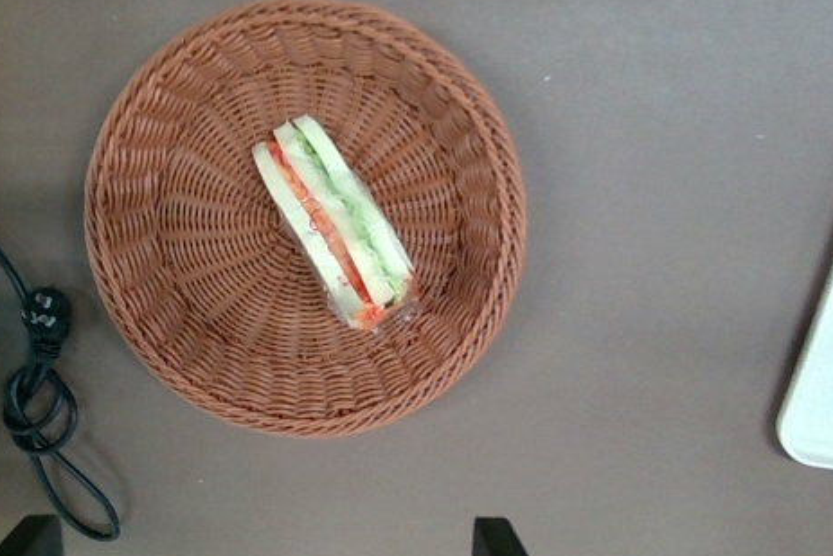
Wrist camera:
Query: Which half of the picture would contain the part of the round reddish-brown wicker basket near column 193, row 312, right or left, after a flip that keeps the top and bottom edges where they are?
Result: Right.
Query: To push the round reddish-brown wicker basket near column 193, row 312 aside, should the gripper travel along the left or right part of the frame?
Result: Left.
